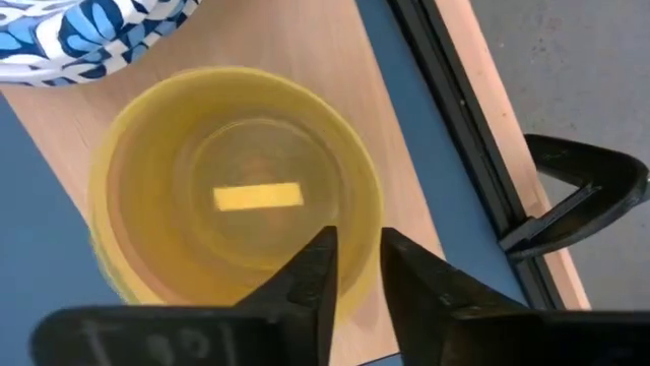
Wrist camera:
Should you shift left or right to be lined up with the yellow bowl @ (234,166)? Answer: Left.
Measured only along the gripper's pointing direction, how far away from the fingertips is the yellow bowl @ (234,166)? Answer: 0.05 m.
